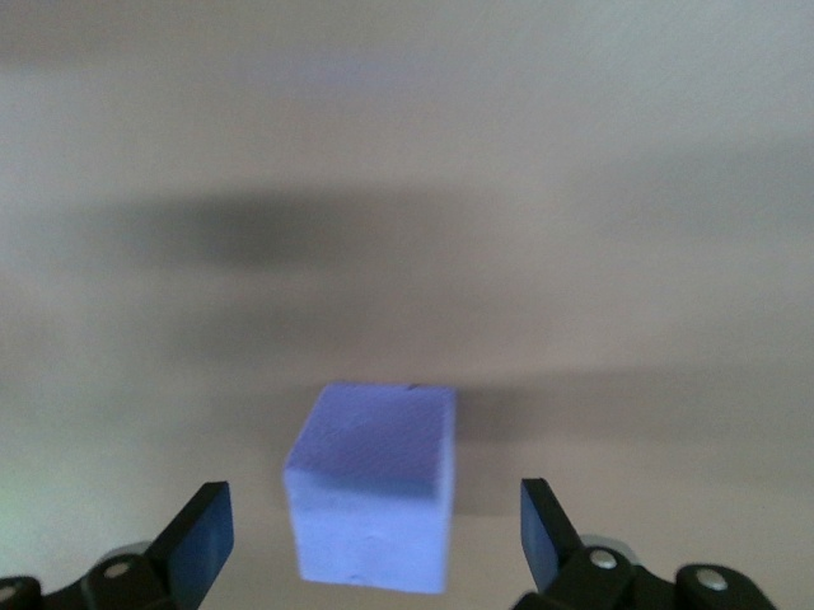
For this image, determine the depth of the purple block.
a: 0.172 m
b: 0.090 m

a

